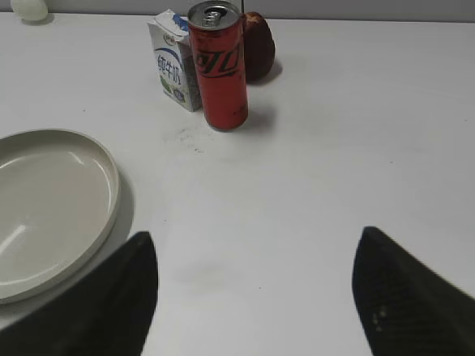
Compared with the jaws, the can located at [215, 20] is off to the left.
Compared with the jaws, the plate located at [58, 175] is off to the left.
Moving straight along its axis, the tool tip reaches the level of the can located at [215, 20] after 33 cm.
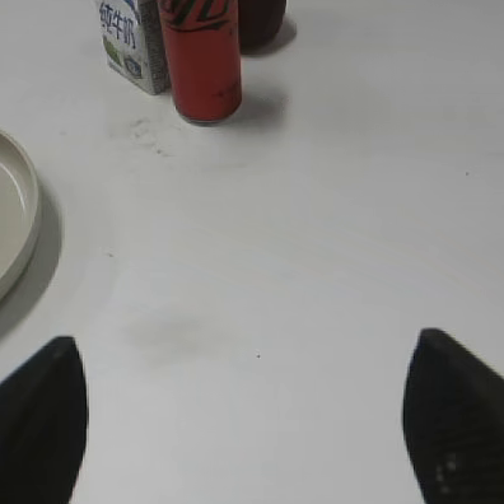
Compared with the jaws, the can located at [196, 0] is off to the left.
Moving straight along its axis, the tool tip reaches the level of the can located at [196, 0] after 34 cm.
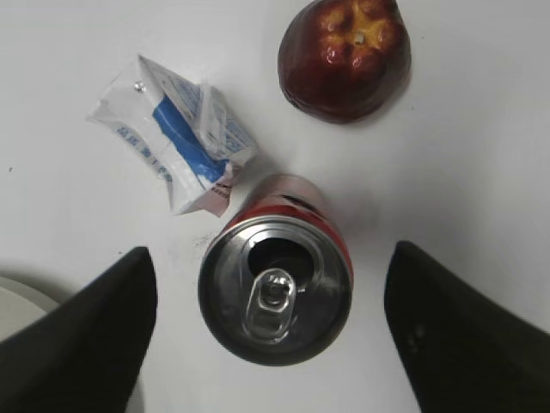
Moving straight along its axis, the tool tip reaches the level of the can located at [276, 280] after 2 cm.
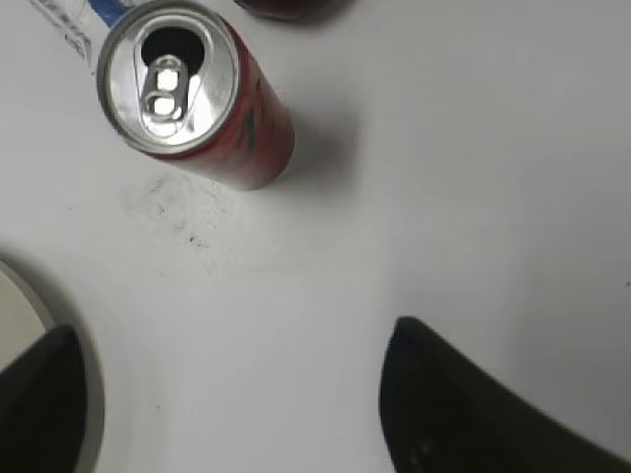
Moving straight along its axis, the tool tip reaches the level of the can located at [187, 96] after 11 cm.
